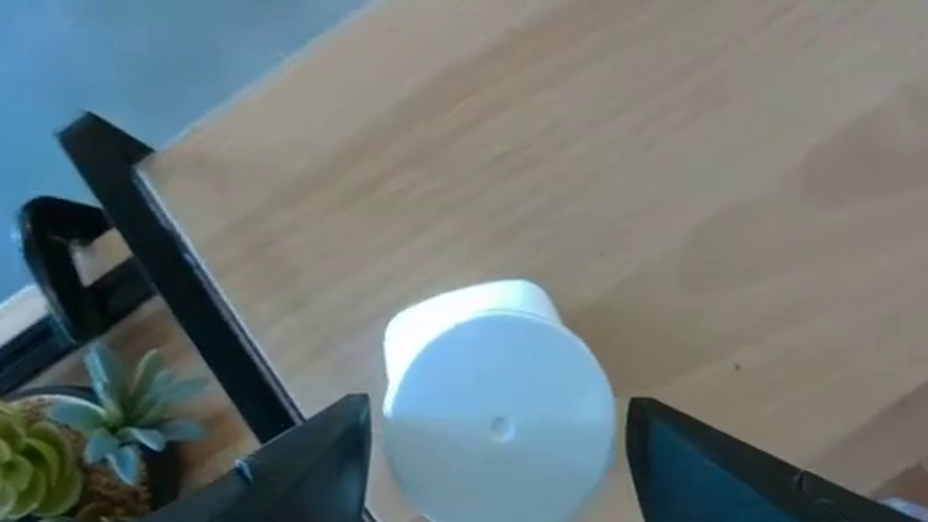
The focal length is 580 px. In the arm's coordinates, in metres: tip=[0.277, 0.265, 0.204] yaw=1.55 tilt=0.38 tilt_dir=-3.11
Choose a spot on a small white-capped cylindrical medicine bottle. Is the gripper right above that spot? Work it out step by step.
Small white-capped cylindrical medicine bottle: at (497, 412)
Where the gripper would land: (511, 424)
Error right in the image ~ -0.003 m
Error up in the image ~ 0.004 m
Image right, in the arm's axes = (cos(yaw), sin(yaw)) = (cos(1.55), sin(1.55)) = (0.021, 1.000)
Image up, in the arm's axes = (-sin(yaw), cos(yaw)) = (-1.000, 0.021)
Move = error right * image right + error up * image up = -0.003 * (0.021, 1.000) + 0.004 * (-1.000, 0.021) = (-0.004, -0.003) m
New position = tip + move = (0.277, 0.265) + (-0.004, -0.003) = (0.273, 0.262) m
Length of the move = sqrt((-0.004)**2 + (-0.003)**2) = 0.005 m
Lined up (within 0.02 m)? 0.005 < 0.02, so yes
